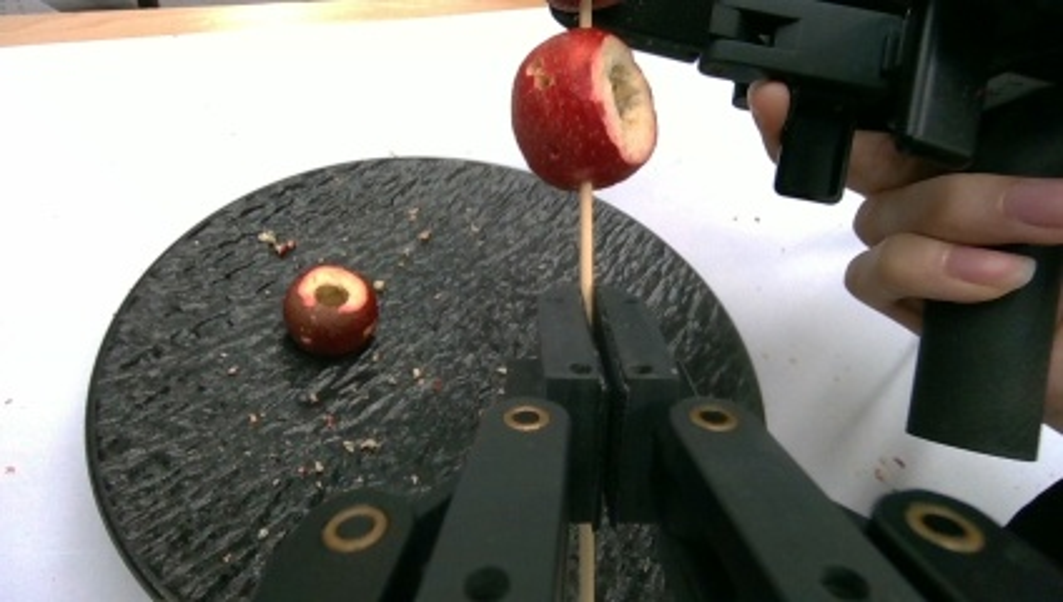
Tell me the width of the red cored fruit at column 329, row 299 in the real world. Answer: 28 mm
Could you figure out which of the red cored fruit at column 329, row 299 and the crumb-strewn black plate is farther away? Answer: the red cored fruit
Find the distance between the crumb-strewn black plate at column 219, row 455 and the red cored fruit at column 329, row 299. Answer: 55 mm
